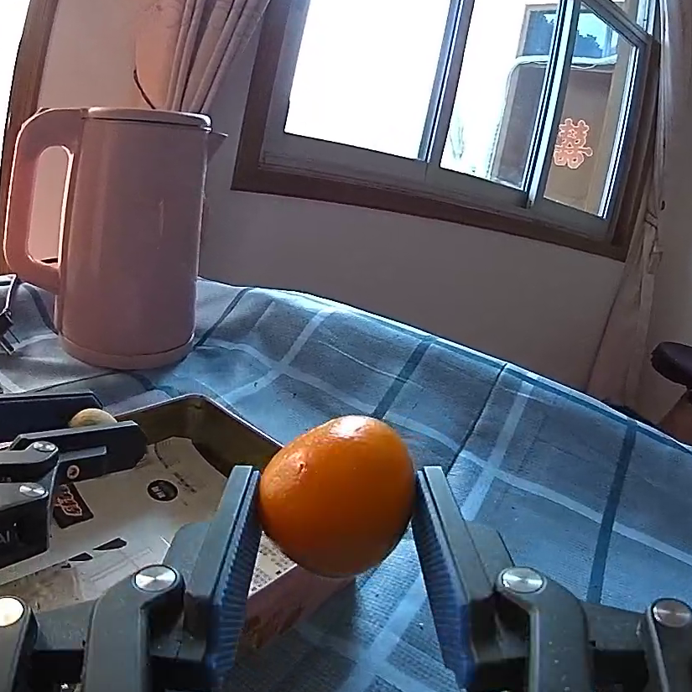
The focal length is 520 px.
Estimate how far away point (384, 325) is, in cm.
50.1
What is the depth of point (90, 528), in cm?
25.0
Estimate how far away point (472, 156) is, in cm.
161.9
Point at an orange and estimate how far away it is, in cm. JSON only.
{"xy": [338, 490], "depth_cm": 10.3}
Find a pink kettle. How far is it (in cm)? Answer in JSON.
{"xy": [124, 274], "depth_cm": 42.0}
